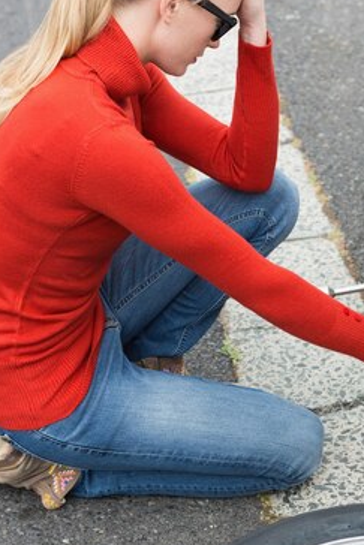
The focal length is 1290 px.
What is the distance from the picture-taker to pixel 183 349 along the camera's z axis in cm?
308

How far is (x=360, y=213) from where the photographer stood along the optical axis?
382 centimetres

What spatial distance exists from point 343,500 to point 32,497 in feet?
2.28

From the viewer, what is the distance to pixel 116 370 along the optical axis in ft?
8.89

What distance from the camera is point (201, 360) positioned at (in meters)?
3.29

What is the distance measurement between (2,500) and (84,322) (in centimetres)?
49

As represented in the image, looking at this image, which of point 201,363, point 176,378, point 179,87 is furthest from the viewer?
point 179,87

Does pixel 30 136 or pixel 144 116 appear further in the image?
pixel 144 116

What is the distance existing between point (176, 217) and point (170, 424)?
0.54 m

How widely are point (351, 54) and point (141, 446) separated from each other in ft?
8.61

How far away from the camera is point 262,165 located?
9.43 feet

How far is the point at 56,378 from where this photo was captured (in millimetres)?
2621

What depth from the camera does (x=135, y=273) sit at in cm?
294

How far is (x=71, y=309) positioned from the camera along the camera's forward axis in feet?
8.58

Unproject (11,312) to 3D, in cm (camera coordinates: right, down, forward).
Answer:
(-34, 8, 256)

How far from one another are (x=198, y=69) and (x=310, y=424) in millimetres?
2334

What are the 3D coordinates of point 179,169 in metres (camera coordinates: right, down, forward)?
(-0.01, -0.34, 4.26)

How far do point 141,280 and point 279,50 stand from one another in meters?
2.29

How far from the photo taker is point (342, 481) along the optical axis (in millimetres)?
2835

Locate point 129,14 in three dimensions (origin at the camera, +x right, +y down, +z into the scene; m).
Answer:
(-0.10, -0.48, 2.39)

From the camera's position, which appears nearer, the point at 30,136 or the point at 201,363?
the point at 30,136

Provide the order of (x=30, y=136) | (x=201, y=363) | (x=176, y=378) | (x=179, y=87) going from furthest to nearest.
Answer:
(x=179, y=87) → (x=201, y=363) → (x=176, y=378) → (x=30, y=136)

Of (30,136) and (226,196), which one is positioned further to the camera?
(226,196)
